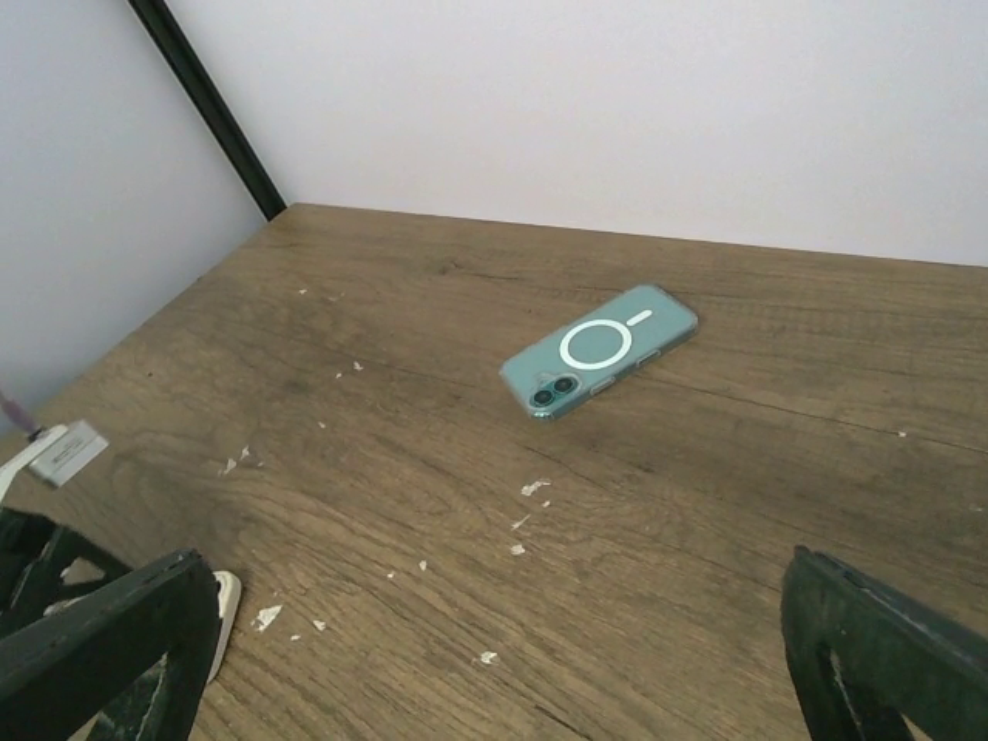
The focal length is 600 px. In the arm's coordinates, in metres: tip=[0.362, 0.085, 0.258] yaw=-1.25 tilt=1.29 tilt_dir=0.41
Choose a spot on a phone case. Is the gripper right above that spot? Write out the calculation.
Phone case: pixel (639, 324)
Spot straight below the gripper: below the image
Error right in the image ≈ 0.050 m
Error up in the image ≈ 0.330 m
Image right, in the arm's axes = (cos(yaw), sin(yaw)) = (cos(-1.25), sin(-1.25)) = (0.315, -0.949)
Image up, in the arm's axes = (-sin(yaw), cos(yaw)) = (0.949, 0.315)
Move = error right × image right + error up × image up = 0.050 × (0.315, -0.949) + 0.330 × (0.949, 0.315) = (0.329, 0.057) m
New position = tip + move = (0.362, 0.085) + (0.329, 0.057) = (0.691, 0.142) m
Length of the move = √(0.329² + 0.057²) = 0.334 m
Lined up (within 0.02 m)? 0.334 ≥ 0.02, so no
